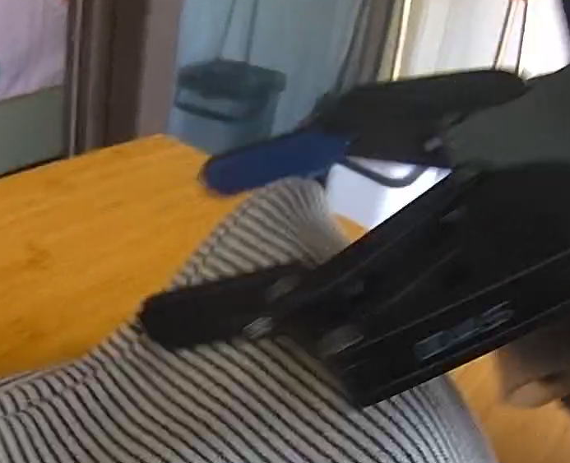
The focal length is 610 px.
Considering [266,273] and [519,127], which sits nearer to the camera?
[266,273]

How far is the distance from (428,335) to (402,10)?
57.96 inches

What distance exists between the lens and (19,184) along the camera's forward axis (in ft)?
1.370

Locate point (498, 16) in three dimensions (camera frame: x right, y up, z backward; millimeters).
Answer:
(499, 509, -1318)

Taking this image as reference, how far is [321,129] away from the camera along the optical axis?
0.233 metres

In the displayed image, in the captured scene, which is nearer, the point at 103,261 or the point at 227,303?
the point at 227,303

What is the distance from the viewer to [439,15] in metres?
1.437

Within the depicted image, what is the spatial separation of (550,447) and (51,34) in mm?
1387

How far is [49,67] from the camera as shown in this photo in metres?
1.394

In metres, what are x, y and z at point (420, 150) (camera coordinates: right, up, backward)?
(0.050, 0.030, -0.223)

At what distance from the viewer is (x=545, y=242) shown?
139mm

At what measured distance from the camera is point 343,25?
4.969 feet

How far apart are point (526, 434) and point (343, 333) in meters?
0.195

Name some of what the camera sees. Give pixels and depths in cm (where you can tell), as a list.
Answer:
- bin (231,96): 135.4 cm
- grey-and-white striped garment (206,450)

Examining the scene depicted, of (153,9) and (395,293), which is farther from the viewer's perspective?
(153,9)

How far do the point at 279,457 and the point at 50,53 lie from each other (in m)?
1.435

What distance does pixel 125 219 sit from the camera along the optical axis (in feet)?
1.305

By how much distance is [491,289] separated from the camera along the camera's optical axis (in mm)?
140
